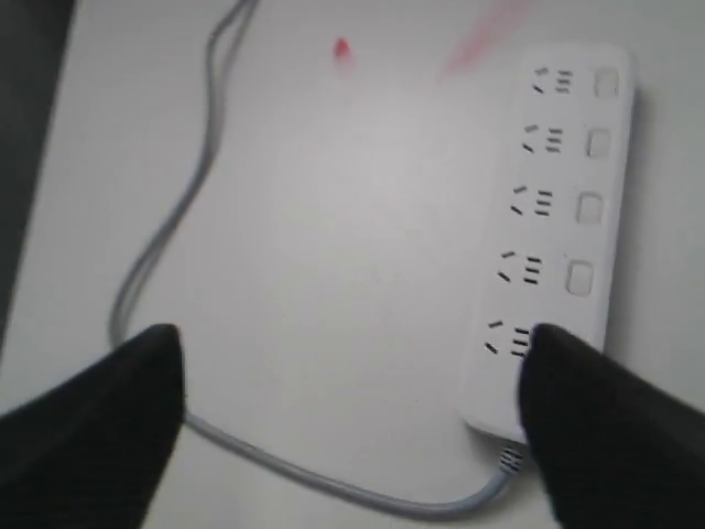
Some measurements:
Which is closer to where the photo was taken from, the spot at (252, 271) or the spot at (638, 369)? Reply in plain English.
The spot at (638, 369).
Do you have the strip in sight? Return a boolean.
True
